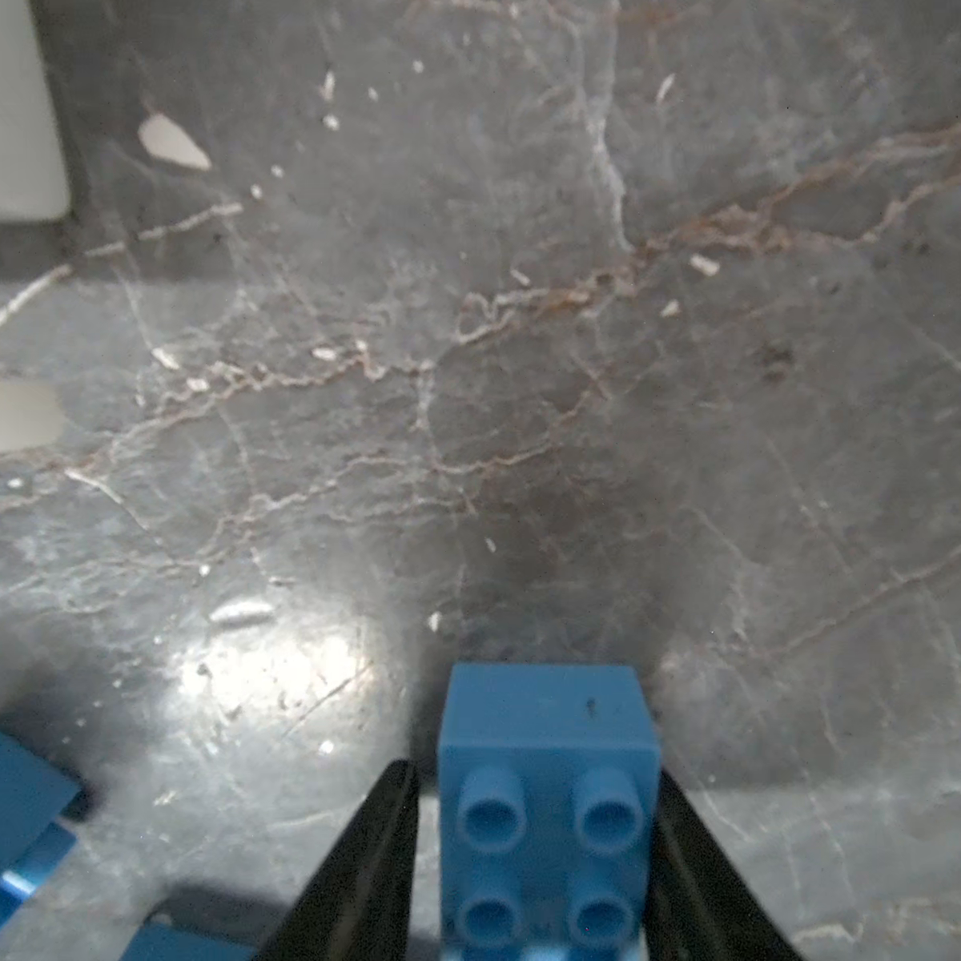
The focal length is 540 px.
State the lateral offset of the small blue brick at (546, 823) with respect to the gripper tips. Measure in cm. Just about 0.3 cm right.
Find the distance between the small blue brick at (546, 823) and the camera. Measure in cm. Roughly 7.7 cm from the viewpoint.
